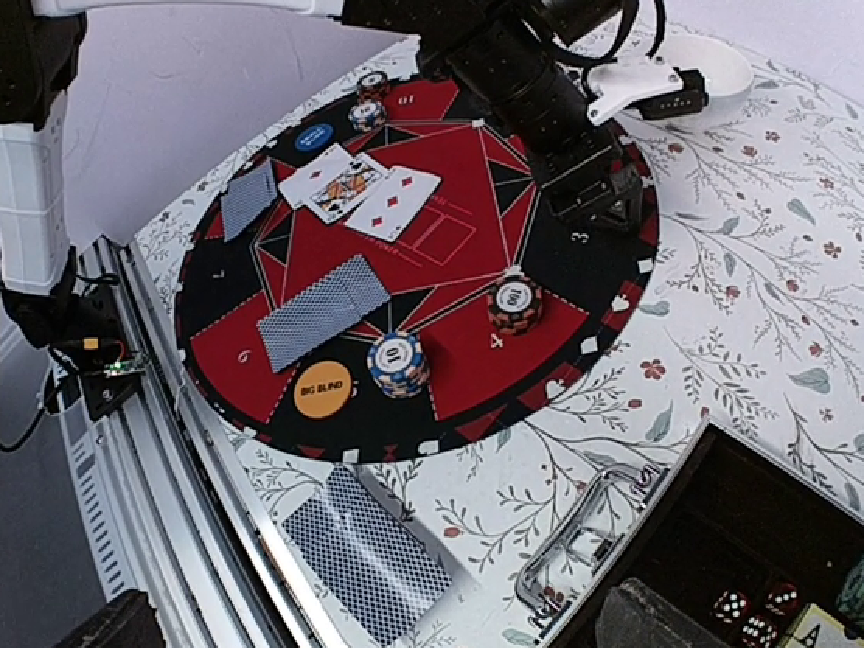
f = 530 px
Sliding the grey-blue deck toward the metal handle? Push it right or left, as the camera sees it? right
Scanning the photo from top to bottom, which of the orange BIG BLIND disc or the grey-blue deck would you reach last? the grey-blue deck
A vertical line starts at the photo's centre and slides sideways. To cross the metal handle before reaching a side edge, which way should it slide, left or right? right
